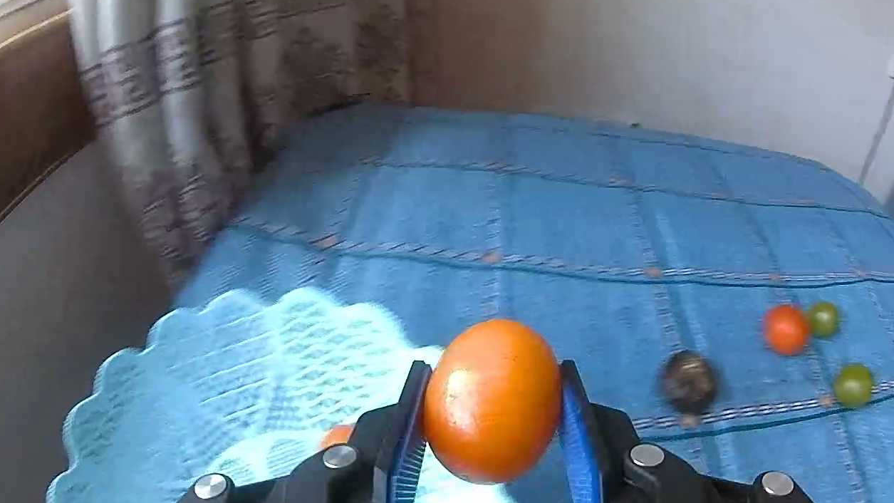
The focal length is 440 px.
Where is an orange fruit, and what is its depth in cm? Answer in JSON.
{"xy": [493, 400], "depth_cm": 9.6}
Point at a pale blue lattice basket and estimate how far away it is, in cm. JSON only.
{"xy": [239, 384], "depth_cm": 20.4}
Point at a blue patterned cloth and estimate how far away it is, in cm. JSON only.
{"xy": [635, 246], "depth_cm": 35.2}
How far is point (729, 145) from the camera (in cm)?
53.9
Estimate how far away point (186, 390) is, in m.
0.186
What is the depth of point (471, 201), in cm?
37.4
